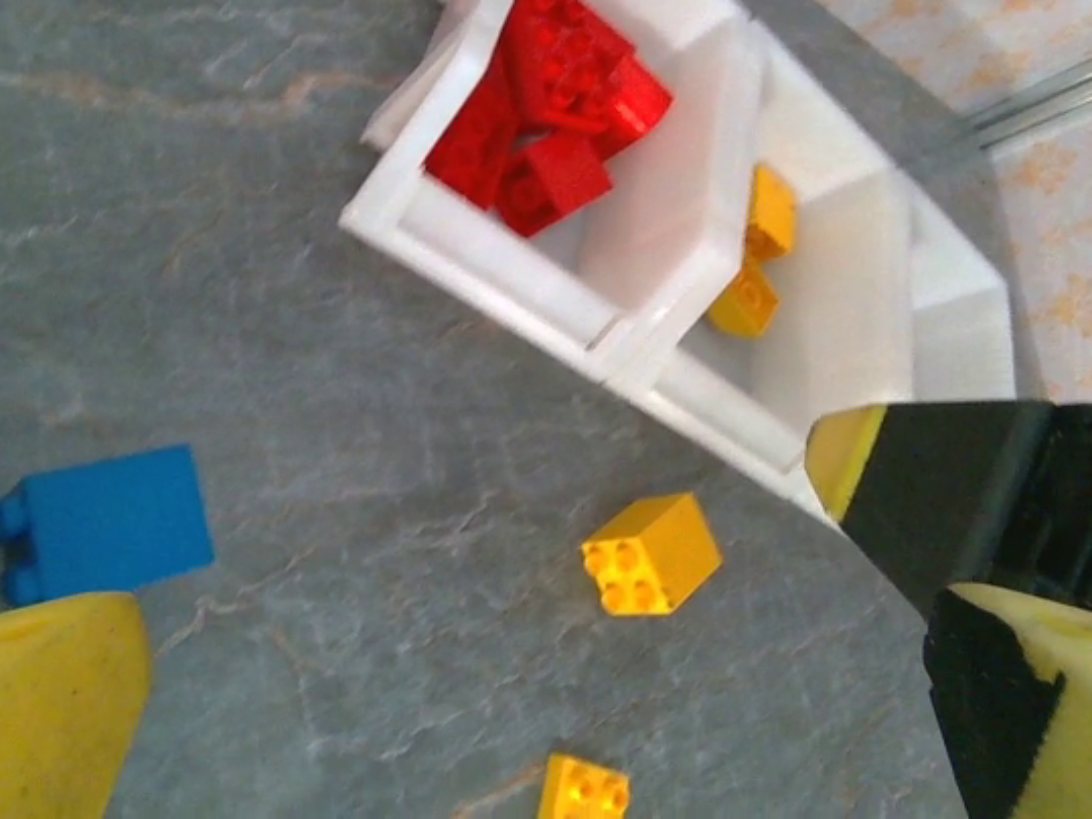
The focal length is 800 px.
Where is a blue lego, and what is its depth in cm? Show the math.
Position in the image: (102, 522)
Opposite edges: (5, 547), (204, 507)
Apparent span = sqrt((204 - 5)^2 + (547 - 507)^2) = 203 px
Real span ≈ 5.2 cm
Depth = focal length * real span / apparent span = 800 * 5.2 / 203 = 20.5 cm
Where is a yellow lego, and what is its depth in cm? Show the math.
Position in the image: (651, 554)
Opposite edges: (596, 584), (710, 531)
Apparent span = sqrt((710 - 596)^2 + (584 - 531)^2) = 126 px
Real span ≈ 5.0 cm
Depth = focal length * real span / apparent span = 800 * 5.0 / 126 = 31.7 cm
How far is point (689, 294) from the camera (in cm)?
29.9
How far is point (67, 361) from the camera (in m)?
0.223
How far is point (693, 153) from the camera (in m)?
0.324
